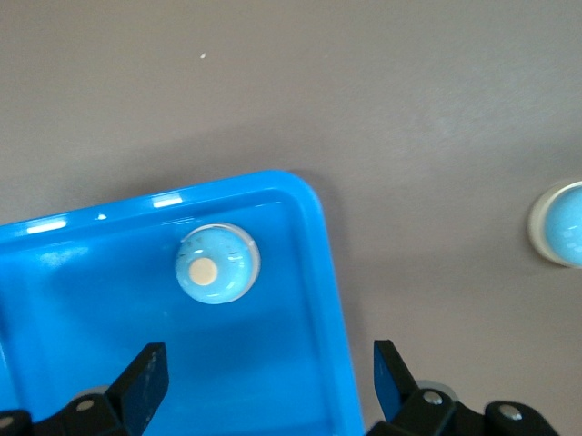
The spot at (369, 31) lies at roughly 0.265 m from the camera.
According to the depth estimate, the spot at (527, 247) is 0.267 m from the camera.
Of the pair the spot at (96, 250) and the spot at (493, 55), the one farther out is the spot at (96, 250).
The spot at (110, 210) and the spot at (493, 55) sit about 0.306 m from each other.
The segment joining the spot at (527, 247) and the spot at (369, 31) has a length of 0.204 m.
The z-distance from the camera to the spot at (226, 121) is 0.281 m.
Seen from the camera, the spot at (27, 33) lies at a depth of 0.292 m.
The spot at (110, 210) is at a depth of 0.261 m.
